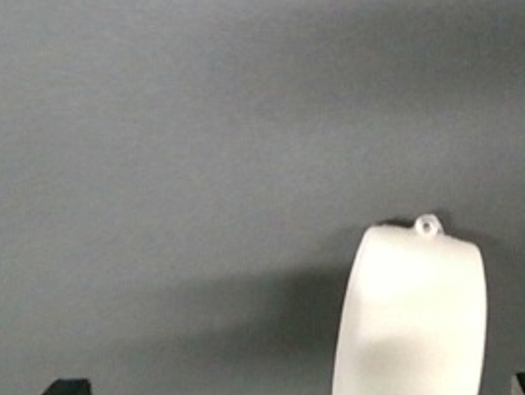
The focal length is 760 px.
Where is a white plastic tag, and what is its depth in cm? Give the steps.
Position in the image: (405, 347)
Edges: (340, 331), (484, 349)
Span in pixels = √((484 − 340)² + (349 − 331)²) = 145 px
Real span ≈ 3.8 cm
Depth = focal length × real span / span in pixels = 760 × 3.8 / 145 = 19.9 cm
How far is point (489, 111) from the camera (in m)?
0.206
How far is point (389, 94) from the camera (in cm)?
20.5
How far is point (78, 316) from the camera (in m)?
0.225
